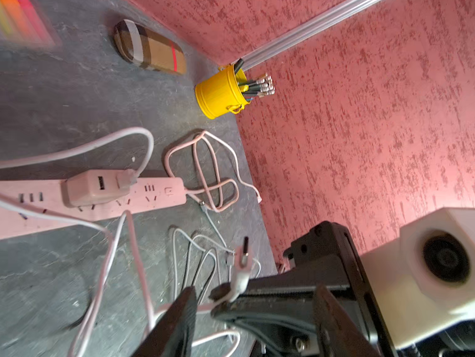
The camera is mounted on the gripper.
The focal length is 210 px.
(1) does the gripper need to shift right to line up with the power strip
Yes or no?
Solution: No
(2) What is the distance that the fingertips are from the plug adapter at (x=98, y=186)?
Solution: 183 mm
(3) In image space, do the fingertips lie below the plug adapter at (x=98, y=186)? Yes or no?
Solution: Yes
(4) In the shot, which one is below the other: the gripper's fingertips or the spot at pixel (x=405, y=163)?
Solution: The gripper's fingertips
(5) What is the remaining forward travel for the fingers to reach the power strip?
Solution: 76 mm
